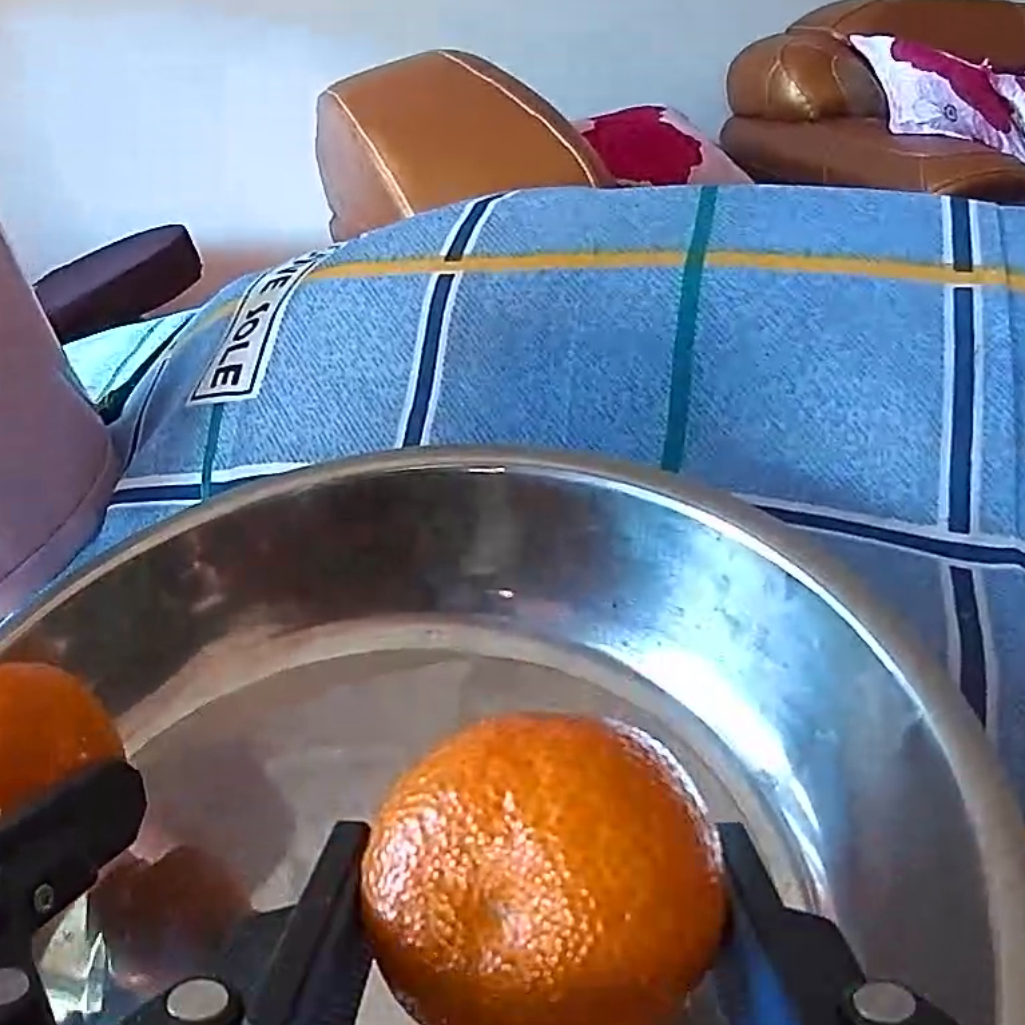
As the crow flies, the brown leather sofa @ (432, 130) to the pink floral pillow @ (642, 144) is 30.0 in.
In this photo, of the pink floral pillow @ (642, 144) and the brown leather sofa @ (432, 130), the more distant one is the pink floral pillow.
